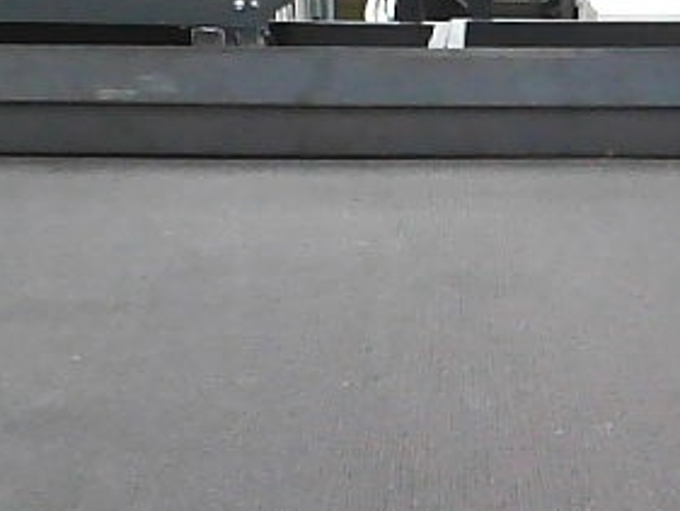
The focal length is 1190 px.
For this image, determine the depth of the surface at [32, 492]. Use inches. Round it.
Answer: 18 inches.
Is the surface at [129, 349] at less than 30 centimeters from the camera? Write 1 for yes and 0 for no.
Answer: 0
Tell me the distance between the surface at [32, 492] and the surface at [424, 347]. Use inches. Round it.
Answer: 8 inches.
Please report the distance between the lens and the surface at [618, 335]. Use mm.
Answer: 598 millimeters.
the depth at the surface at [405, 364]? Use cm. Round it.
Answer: 57 centimeters.
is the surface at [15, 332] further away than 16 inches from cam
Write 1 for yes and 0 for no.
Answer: 1
